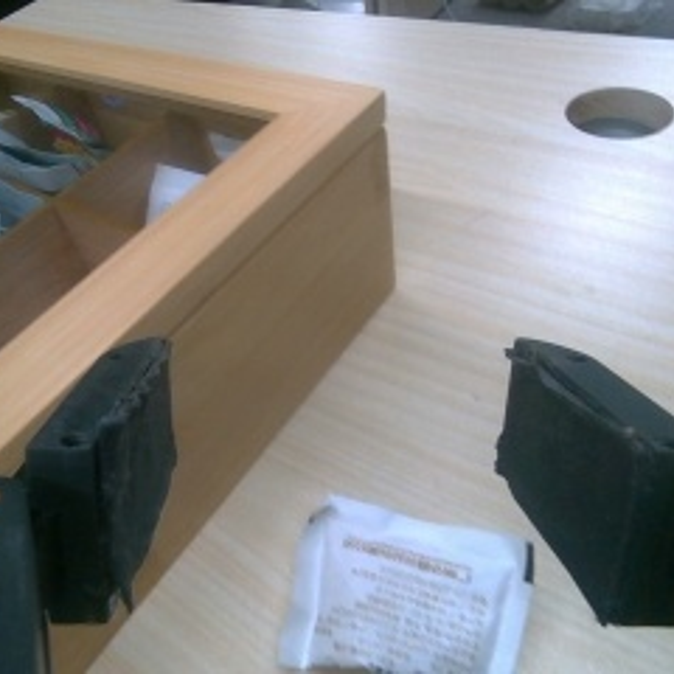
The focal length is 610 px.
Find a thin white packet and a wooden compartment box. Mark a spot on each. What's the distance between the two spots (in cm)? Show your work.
Thin white packet: at (408, 585), depth ≈ 16.3 cm
Wooden compartment box: at (251, 276), depth ≈ 16.9 cm
Offset across the image ≈ 9.3 cm
Depth offset = 16.9 - 16.3 = 0.6 cm
Distance = √(offset across the image² + depth offset²) = √(9.3² + 0.6²) = 9.3 cm
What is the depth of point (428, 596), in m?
0.160
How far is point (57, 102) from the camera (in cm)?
27.0
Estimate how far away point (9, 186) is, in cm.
21.0
